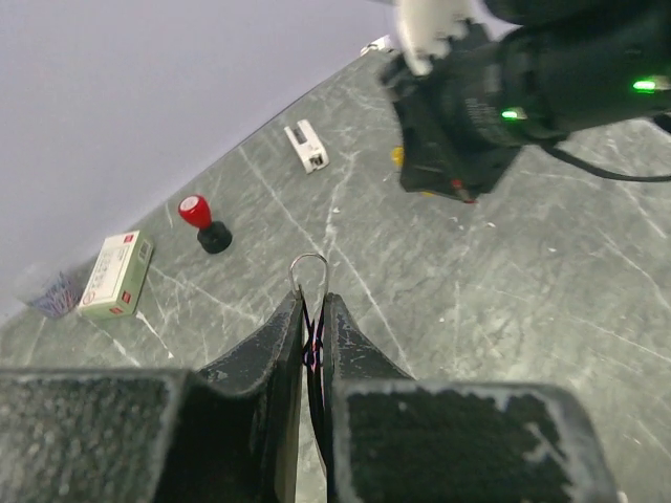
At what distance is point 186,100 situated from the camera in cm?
61.4

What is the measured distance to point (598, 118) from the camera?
0.18 m

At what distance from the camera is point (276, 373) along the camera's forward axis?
0.08 m

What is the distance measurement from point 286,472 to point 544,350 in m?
0.34

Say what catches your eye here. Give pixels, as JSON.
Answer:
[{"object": "thin silvery keyring", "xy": [309, 270]}]

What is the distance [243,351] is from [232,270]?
0.43 meters

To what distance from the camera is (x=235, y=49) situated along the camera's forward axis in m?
0.62

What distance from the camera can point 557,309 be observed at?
369 millimetres

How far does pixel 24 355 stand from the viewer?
508 millimetres

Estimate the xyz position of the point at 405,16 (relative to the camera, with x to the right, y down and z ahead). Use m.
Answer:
(0.036, -0.122, 0.209)

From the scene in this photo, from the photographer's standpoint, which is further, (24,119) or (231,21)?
(231,21)

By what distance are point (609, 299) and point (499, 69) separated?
10.53 inches

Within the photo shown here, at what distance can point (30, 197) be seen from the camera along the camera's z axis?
1.739ft

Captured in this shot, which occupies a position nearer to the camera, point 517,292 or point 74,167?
point 517,292

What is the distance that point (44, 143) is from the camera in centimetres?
51.3

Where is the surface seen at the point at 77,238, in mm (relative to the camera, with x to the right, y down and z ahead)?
(-378, -23, 597)

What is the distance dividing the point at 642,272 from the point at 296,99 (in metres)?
0.60

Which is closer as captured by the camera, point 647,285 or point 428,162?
point 428,162
